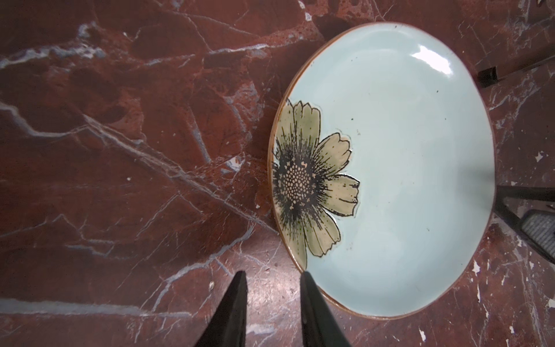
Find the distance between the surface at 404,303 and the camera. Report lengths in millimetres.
It's roughly 143 millimetres from the lens.
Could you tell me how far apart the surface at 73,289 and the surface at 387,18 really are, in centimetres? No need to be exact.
29 centimetres
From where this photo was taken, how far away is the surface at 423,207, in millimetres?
The camera is 163 millimetres from the surface at 423,207.
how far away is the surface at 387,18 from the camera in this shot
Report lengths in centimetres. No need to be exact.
Depth: 17 centimetres.
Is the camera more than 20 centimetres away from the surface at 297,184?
Nope.
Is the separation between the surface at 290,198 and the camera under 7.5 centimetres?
Nope.
